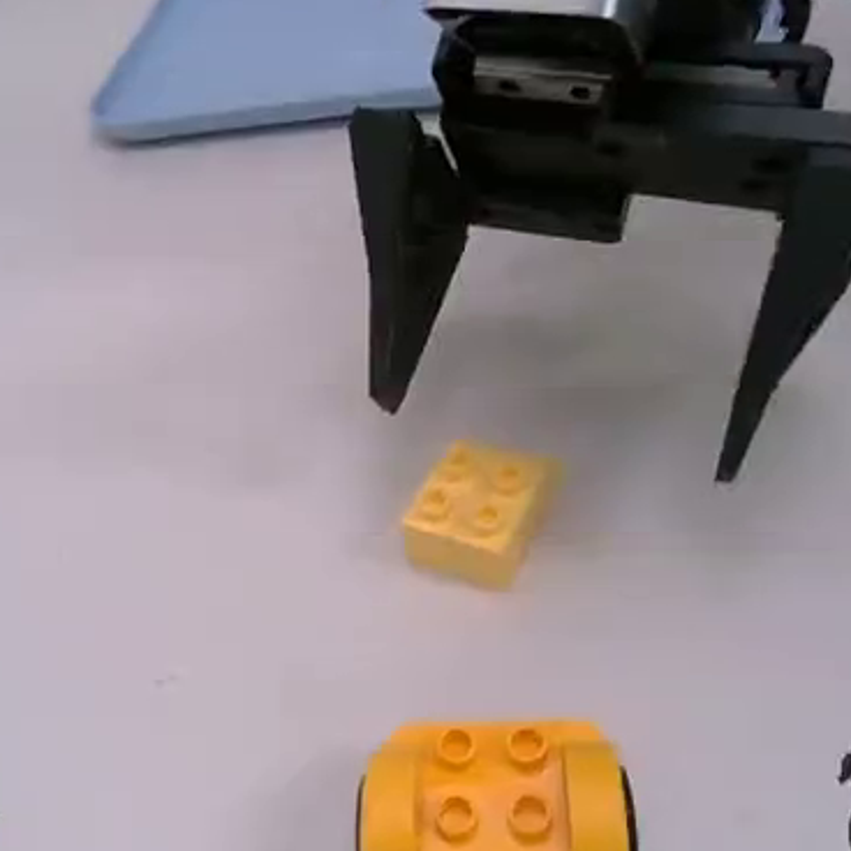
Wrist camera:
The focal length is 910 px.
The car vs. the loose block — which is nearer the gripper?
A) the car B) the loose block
A
